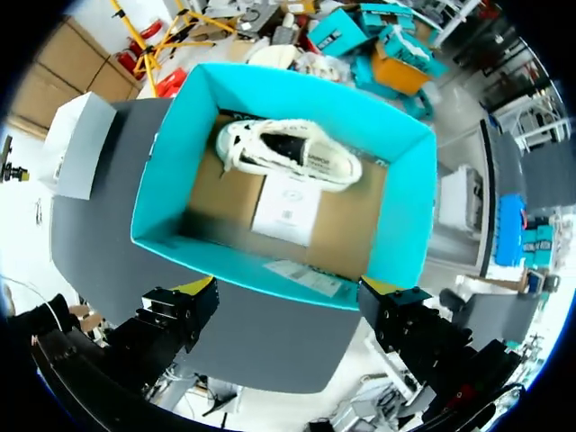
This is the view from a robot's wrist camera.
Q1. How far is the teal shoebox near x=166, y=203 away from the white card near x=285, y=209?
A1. 21.6 centimeters

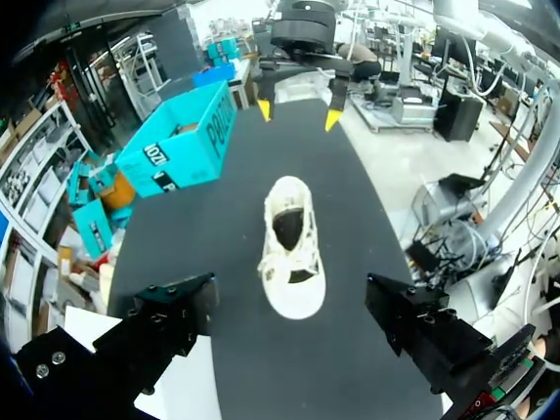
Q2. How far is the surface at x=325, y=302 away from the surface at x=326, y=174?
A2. 29.3 centimeters

